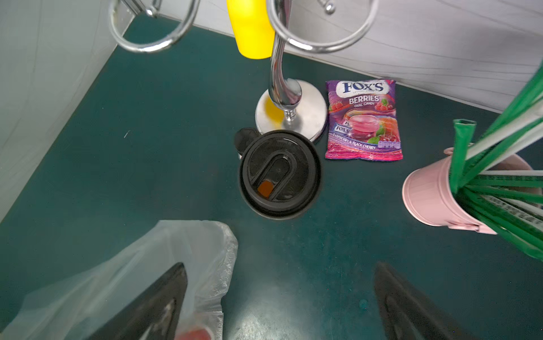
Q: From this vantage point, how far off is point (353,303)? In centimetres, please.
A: I'd say 30.9 centimetres.
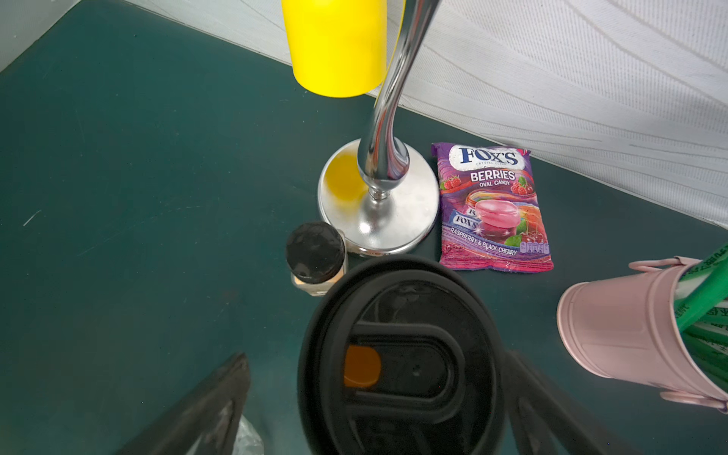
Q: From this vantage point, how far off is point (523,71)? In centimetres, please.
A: I'd say 28.7 centimetres.
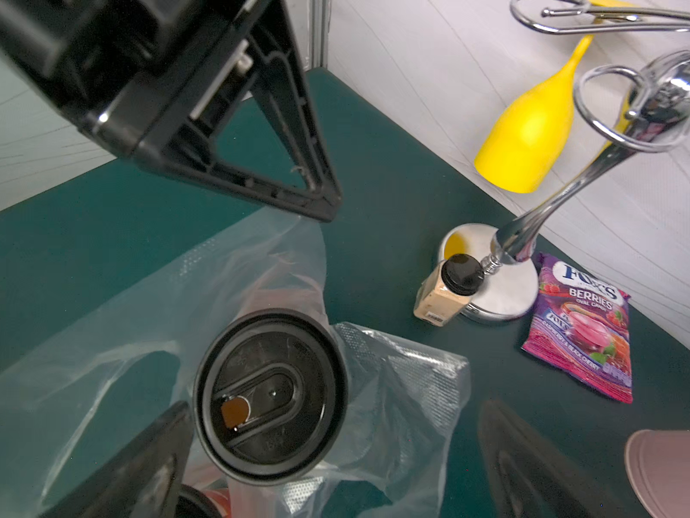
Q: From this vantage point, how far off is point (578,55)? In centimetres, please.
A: I'd say 29.4 centimetres.
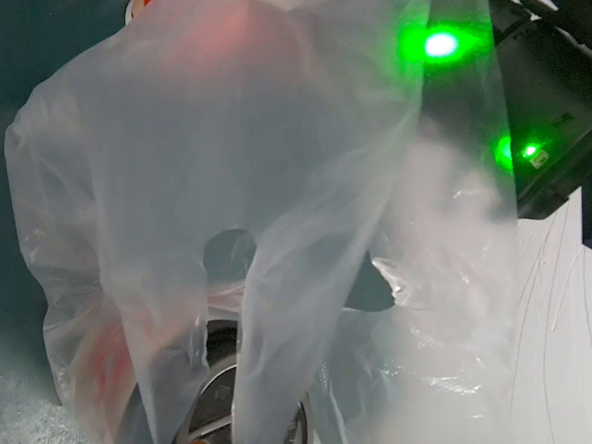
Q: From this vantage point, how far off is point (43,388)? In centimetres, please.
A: I'd say 24.6 centimetres.
